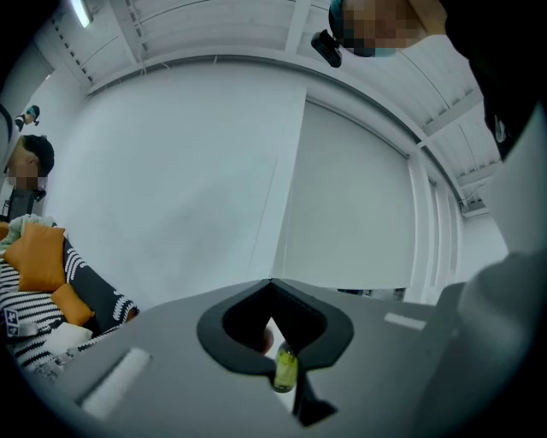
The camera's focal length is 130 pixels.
Q: Find the distance between the surface at (353, 178) and the camera.
A) 1614 mm
B) 883 mm
A: B
Q: How far does the camera sit from the surface at (294, 226)?
A) 232 mm
B) 416 mm
C) 1340 mm
D) 747 mm
A: D
Q: Find the depth of the surface at (279, 216).
A) 572 mm
B) 883 mm
A: A
Q: How much distance separates the camera from the surface at (311, 137)?
A) 536 mm
B) 895 mm
A: B
Q: am i right that the surface at (307, 254) is further from camera than the surface at (351, 121)
A) No
B) Yes
A: A
Q: Need depth of the surface at (376, 253) from the camera.
A) 413 mm
B) 806 mm
C) 3067 mm
D) 1572 mm
A: B
